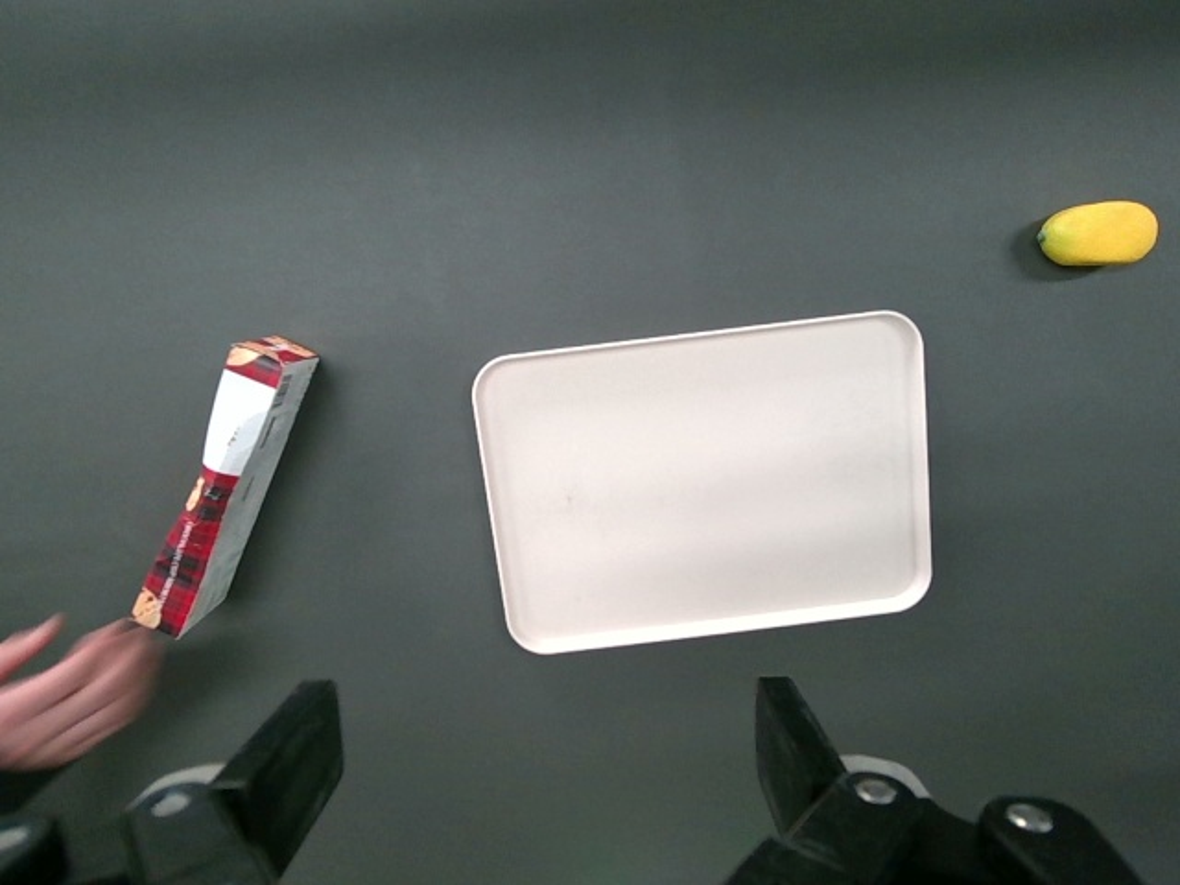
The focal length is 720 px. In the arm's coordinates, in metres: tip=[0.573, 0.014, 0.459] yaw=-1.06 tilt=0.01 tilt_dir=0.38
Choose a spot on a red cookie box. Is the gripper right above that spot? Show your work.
Red cookie box: at (225, 483)
Spot straight below the gripper: (575, 441)
Gap right in the image ≈ -0.232 m
Gap up in the image ≈ -0.015 m
Image right, in the arm's axes = (cos(yaw), sin(yaw)) = (cos(-1.06), sin(-1.06)) = (0.489, -0.872)
Image up, in the arm's axes = (-sin(yaw), cos(yaw)) = (0.872, 0.489)
Move = gap right · image right + gap up · image up = -0.232 · (0.489, -0.872) + (-0.015) · (0.872, 0.489) = (-0.127, 0.195) m
New position = tip + move = (0.573, 0.014) + (-0.127, 0.195) = (0.446, 0.209) m
Length of the move = √((-0.127)² + 0.195²) = 0.233 m
Lined up (within 0.02 m)? 0.233 ≥ 0.02, so no
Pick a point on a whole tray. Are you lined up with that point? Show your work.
Whole tray: at (699, 480)
Spot straight below the gripper: (575, 441)
Gap right in the image ≈ 0.096 m
Gap up in the image ≈ -0.031 m
Image right, in the arm's axes = (cos(yaw), sin(yaw)) = (cos(-1.06), sin(-1.06)) = (0.489, -0.872)
Image up, in the arm's axes = (-sin(yaw), cos(yaw)) = (0.872, 0.489)
Move = gap right · image right + gap up · image up = 0.096 · (0.489, -0.872) + (-0.031) · (0.872, 0.489) = (0.020, -0.099) m
New position = tip + move = (0.573, 0.014) + (0.020, -0.099) = (0.593, -0.085) m
Length of the move = √(0.020² + (-0.099)²) = 0.101 m
Lined up (within 0.02 m)? 0.101 ≥ 0.02, so no
